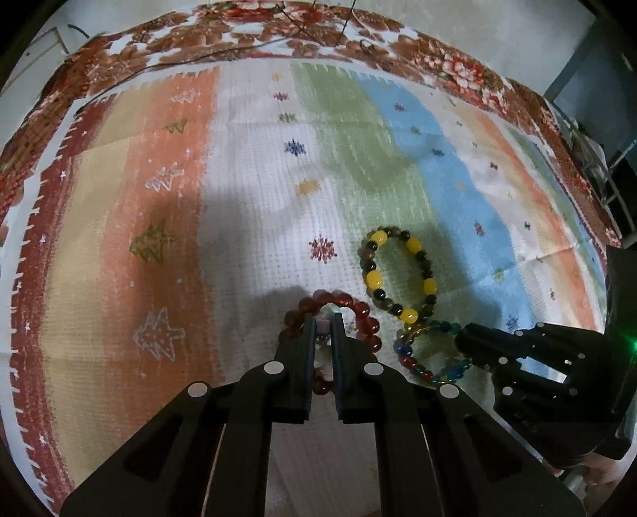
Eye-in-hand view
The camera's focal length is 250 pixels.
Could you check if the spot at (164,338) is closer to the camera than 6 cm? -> no
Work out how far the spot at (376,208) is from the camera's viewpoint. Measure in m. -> approx. 0.216 m
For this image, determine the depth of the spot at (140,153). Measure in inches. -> approx. 7.2 in
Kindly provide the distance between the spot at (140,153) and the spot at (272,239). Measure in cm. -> approx. 18.0 cm
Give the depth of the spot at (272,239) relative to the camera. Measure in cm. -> approx. 17.9 cm
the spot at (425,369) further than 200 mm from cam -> no
